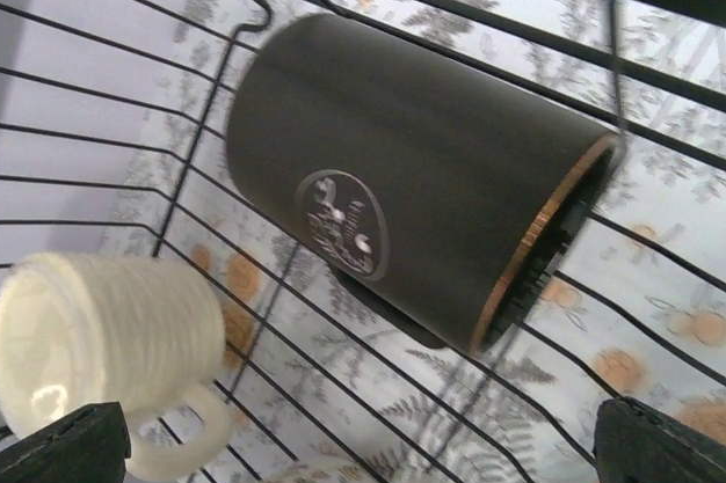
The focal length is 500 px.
Turn the image a quarter turn anticlockwise: which of the black mug at pixel (423, 170) or the cream mug at pixel (106, 327) is then nearer the right-hand edge?
the cream mug
After a left-right flip of the image, is the cream mug at pixel (106, 327) to the right or left of the black mug at pixel (423, 170)?
right
To shrink the gap between the black mug at pixel (423, 170) and the cream mug at pixel (106, 327), which way in the picture should the black mug at pixel (423, 170) be slid, left or right?
left
Would a student be correct in claiming the camera is closer to the black mug at pixel (423, 170) than to the cream mug at pixel (106, 327)?
yes
If you ran a tape measure from the lens to each object, which of the black mug at pixel (423, 170) or the cream mug at pixel (106, 327) would give the larger reading?
the cream mug
